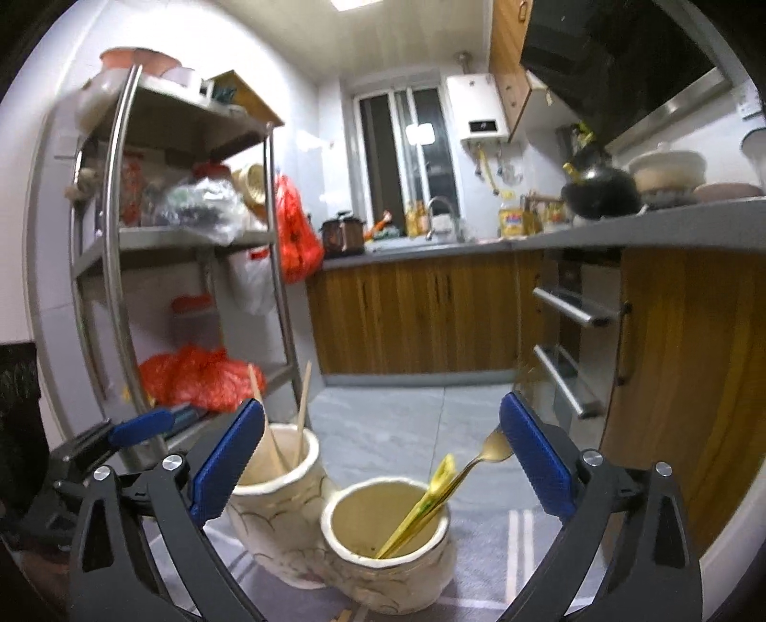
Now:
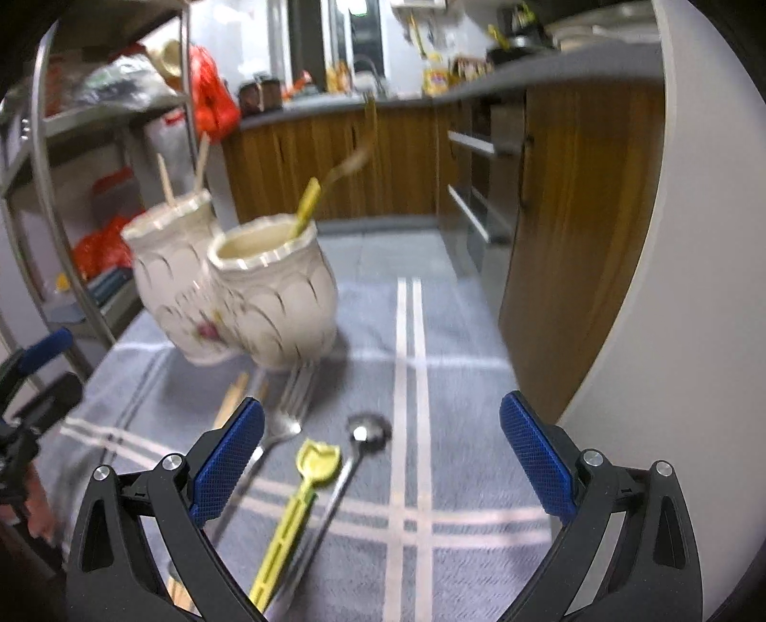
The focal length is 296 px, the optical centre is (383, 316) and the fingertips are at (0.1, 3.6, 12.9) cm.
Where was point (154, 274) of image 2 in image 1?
[255, 530]
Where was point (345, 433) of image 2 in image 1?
out of view
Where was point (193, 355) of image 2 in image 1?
[287, 580]
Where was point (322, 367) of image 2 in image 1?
[430, 609]
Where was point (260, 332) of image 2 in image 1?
[377, 602]
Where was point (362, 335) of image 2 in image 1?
[472, 579]
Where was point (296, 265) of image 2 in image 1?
[427, 559]
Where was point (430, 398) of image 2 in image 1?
out of view
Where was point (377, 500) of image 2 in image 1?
out of view
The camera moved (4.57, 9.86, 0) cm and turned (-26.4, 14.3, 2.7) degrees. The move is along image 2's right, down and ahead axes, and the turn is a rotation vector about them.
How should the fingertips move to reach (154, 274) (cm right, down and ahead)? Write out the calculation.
Match in image 1: (255, 530)
Lens distortion: too large to triangulate
Estimated depth: about 16.1 cm
Right of the camera: about -16.2 cm
Down from the camera: about -3.0 cm
From the fingertips = (right, down, depth) - fingertips = (-16.2, -3.0, 16.1) - (0.1, 3.6, 12.9) = (-16.3, -6.6, 3.2) cm
Would closing now pinch that exact spot? no
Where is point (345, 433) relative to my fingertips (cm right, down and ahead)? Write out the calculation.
Match in image 1: out of view, so can't triangulate
Estimated depth: about 17.5 cm
Right of the camera: about -2.4 cm
Down from the camera: about 7.4 cm
From the fingertips = (right, down, depth) - fingertips = (-2.4, 7.4, 17.5) - (0.1, 3.6, 12.9) = (-2.5, 3.8, 4.6) cm
Would closing now pinch that exact spot? no
